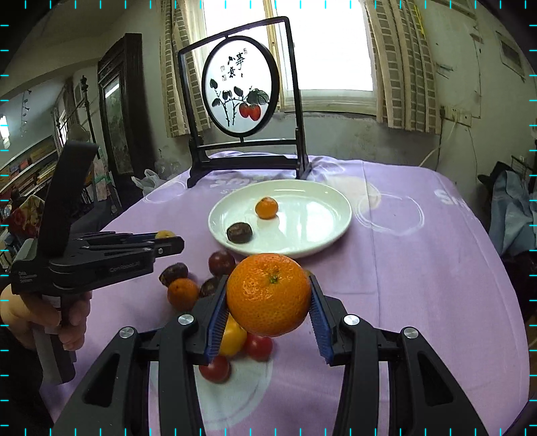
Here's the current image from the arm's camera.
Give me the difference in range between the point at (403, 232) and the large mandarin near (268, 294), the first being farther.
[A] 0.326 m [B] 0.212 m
B
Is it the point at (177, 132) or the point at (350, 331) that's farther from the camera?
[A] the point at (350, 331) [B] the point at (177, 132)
B
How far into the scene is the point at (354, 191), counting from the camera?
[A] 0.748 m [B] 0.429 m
B
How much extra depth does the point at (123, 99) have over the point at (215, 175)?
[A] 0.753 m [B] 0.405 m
B
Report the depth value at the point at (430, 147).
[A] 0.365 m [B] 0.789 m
B
